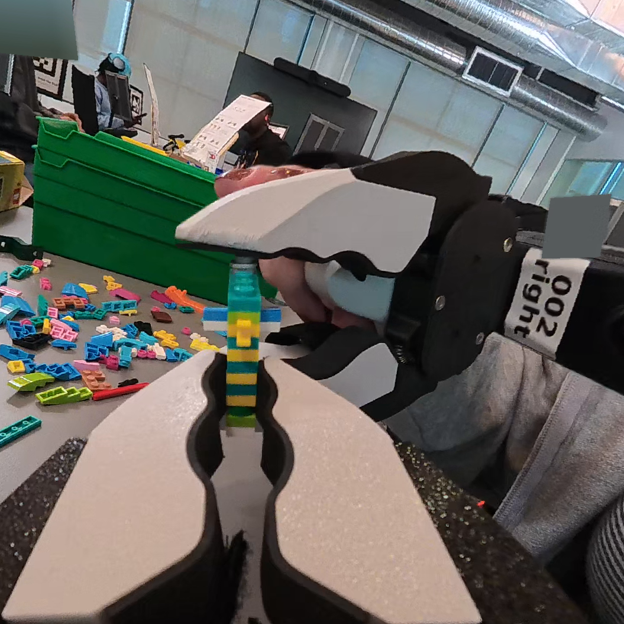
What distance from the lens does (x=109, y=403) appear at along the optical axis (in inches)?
11.08

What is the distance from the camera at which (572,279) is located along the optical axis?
19.9 centimetres

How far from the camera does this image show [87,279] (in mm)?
482

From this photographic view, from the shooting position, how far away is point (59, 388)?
0.260m

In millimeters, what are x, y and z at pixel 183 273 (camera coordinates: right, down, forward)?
(-157, -41, 560)

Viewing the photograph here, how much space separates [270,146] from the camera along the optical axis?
8.434 ft

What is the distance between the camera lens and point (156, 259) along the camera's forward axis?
21.46 inches

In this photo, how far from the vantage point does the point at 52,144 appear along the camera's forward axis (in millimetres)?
476

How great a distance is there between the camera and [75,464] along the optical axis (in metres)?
0.079

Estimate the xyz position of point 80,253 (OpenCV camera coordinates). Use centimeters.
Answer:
(-26.5, -6.3, 52.1)

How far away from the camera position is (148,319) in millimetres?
443

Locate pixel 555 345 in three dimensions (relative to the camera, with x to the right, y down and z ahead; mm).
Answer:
(92, 16, 204)
